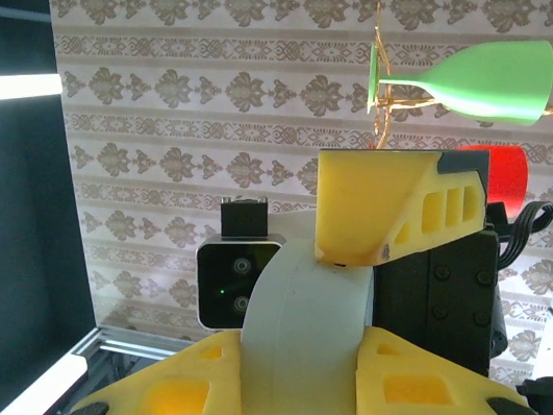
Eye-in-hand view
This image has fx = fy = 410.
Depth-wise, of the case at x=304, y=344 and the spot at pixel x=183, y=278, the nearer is the case at x=304, y=344.
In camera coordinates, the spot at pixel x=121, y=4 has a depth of 714 millimetres.
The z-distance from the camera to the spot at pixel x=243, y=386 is 87 millimetres.
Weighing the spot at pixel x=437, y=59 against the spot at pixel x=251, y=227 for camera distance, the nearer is the spot at pixel x=251, y=227.
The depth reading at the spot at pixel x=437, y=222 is 110 millimetres.
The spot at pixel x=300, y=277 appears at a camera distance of 96 millimetres.
